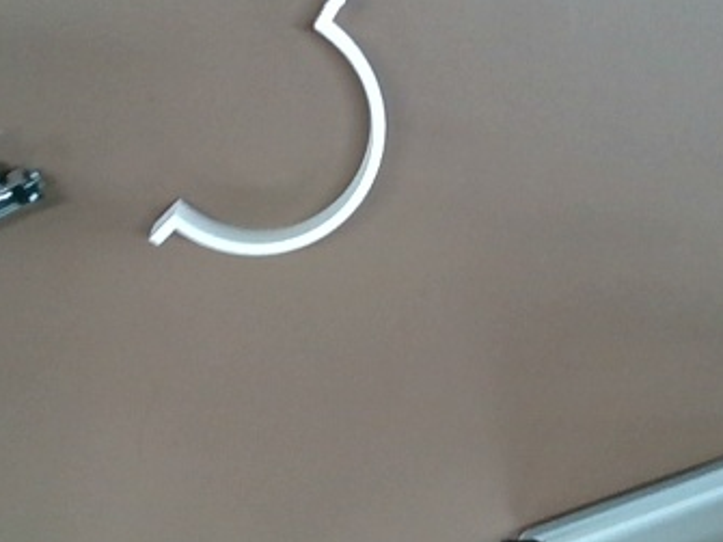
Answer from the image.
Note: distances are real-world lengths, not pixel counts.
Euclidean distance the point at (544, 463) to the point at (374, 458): 5.1 inches
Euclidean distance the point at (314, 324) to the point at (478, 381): 5.0 inches
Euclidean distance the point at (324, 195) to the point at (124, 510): 11.3 inches
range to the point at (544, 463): 25.3 inches
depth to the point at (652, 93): 21.5 inches
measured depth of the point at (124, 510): 24.5 inches
